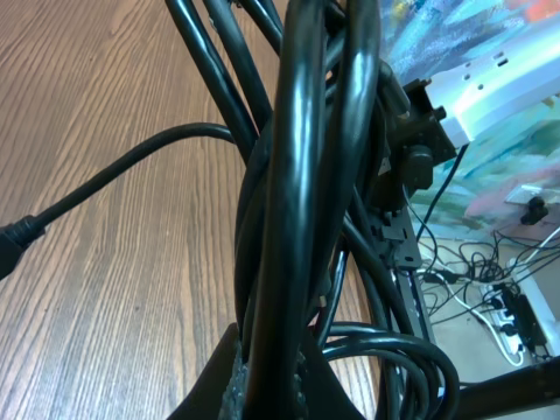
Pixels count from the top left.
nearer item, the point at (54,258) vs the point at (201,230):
point at (54,258)
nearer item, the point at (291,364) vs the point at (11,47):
point at (291,364)
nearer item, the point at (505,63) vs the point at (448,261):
point at (505,63)
